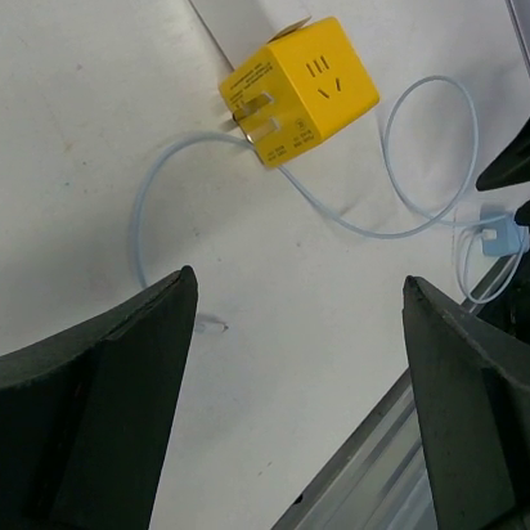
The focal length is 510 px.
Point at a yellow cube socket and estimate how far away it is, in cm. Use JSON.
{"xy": [304, 86], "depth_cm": 26.9}
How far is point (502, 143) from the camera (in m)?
0.527
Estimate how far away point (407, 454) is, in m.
0.391
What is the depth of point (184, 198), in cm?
28.6
